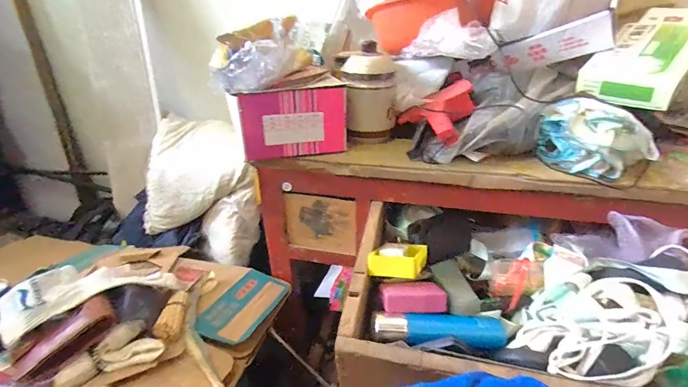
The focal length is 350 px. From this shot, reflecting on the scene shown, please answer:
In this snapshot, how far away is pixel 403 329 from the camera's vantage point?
0.395m

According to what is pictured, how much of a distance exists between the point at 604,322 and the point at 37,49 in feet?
5.008

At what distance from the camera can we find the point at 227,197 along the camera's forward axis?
873mm

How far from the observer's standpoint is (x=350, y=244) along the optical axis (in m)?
0.609

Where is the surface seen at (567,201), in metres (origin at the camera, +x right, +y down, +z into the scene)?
(0.312, 0.011, 0.483)

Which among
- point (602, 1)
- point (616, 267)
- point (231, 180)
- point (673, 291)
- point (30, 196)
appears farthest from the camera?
point (30, 196)

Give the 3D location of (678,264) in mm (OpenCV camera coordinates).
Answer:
(397, 84, 410)

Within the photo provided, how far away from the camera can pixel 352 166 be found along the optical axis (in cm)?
52.4

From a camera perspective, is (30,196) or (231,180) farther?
(30,196)

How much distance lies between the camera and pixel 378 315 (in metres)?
0.406

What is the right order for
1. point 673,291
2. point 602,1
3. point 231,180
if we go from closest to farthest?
point 673,291 < point 602,1 < point 231,180

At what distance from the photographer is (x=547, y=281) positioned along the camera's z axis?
0.421m

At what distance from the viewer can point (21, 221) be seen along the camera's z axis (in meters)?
1.226

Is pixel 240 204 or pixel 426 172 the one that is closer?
pixel 426 172

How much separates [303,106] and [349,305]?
29.0 cm

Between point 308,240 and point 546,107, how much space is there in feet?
1.436

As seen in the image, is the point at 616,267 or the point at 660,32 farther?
the point at 660,32

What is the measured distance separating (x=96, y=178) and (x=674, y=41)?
4.995 feet

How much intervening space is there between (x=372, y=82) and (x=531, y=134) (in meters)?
0.256

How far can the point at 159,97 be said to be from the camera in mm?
1000

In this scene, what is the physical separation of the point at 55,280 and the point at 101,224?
0.709m

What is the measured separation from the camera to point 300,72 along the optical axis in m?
0.601

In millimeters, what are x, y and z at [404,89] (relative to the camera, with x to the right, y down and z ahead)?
(108, -184, 613)
